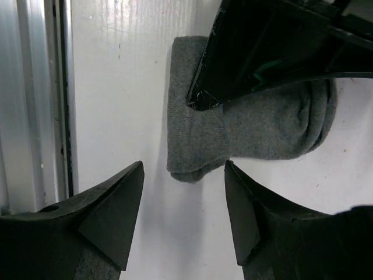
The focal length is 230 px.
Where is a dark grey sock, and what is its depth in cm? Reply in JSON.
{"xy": [256, 124], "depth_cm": 19.2}
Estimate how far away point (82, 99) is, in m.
0.177
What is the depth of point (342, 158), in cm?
20.9
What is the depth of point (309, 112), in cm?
18.8
